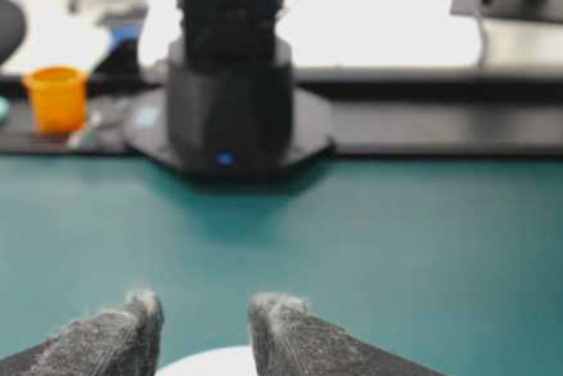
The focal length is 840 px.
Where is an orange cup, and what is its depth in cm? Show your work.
Pixel: (54, 87)
Opposite edges: (31, 100), (85, 100)
Size in the image = 85 - 31 = 54 px
Physical size ≈ 5.4 cm
Depth = focal length · physical size / size in the image = 840 · 5.4 / 54 = 84.0 cm
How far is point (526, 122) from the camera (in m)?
0.880
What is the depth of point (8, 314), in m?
0.619
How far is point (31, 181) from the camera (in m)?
0.786
